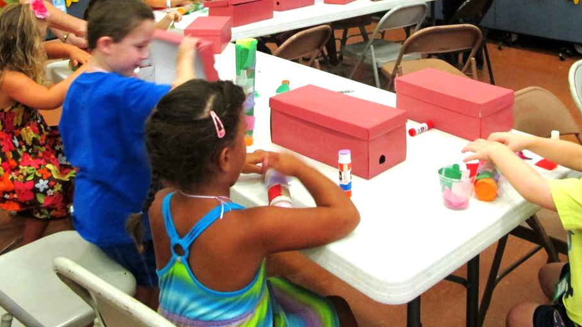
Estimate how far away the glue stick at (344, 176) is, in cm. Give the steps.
Endpoints: (348, 149), (349, 197)
True span ≈ 11.4 cm
Span in the image = √((349 − 348)² + (197 − 149)²) = 48 px
Focal length ≈ 680 px
Distance = focal length × true span / span in the image = 680 × 11.4 / 48 = 161.5 cm
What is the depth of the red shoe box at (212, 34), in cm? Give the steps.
Endpoints: (183, 33), (231, 33)
True span ≈ 21.7 cm
Span in the image = 231 − 183 = 48 px
Distance = focal length × true span / span in the image = 680 × 21.7 / 48 = 307.4 cm
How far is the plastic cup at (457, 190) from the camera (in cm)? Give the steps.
Endpoints: (455, 164), (455, 210)
True span ≈ 10.5 cm
Span in the image = 210 − 164 = 46 px
Distance = focal length × true span / span in the image = 680 × 10.5 / 46 = 155.2 cm
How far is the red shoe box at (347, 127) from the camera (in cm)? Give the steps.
Endpoints: (270, 113), (406, 150)
True span ≈ 37.7 cm
Span in the image = √((406 − 270)² + (150 − 113)²) = 141 px
Distance = focal length × true span / span in the image = 680 × 37.7 / 141 = 181.8 cm
